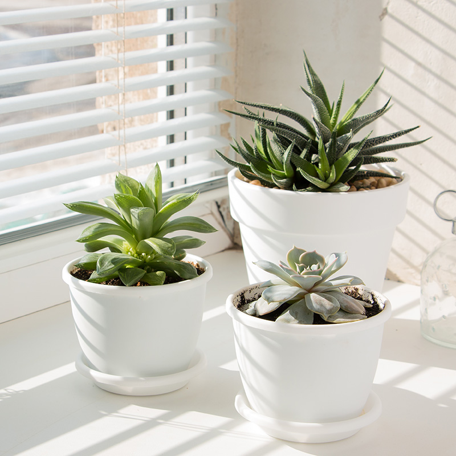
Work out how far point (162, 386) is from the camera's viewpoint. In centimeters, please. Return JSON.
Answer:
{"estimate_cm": 72.0}
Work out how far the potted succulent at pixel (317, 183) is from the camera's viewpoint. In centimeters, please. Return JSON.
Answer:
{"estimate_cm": 77.6}
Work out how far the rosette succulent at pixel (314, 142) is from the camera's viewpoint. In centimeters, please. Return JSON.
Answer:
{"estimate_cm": 81.6}
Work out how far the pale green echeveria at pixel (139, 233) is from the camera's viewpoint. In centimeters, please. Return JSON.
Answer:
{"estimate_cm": 72.0}
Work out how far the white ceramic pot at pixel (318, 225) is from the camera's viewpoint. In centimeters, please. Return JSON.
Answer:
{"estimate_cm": 77.5}
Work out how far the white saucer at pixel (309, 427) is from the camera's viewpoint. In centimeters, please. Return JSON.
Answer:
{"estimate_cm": 64.8}
